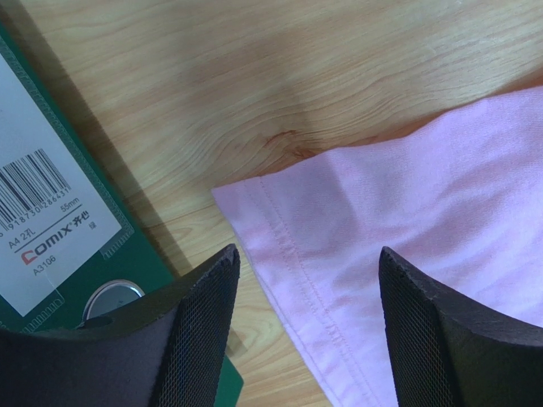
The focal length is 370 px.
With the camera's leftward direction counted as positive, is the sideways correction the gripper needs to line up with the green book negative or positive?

positive

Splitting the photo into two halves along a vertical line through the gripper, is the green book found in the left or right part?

left

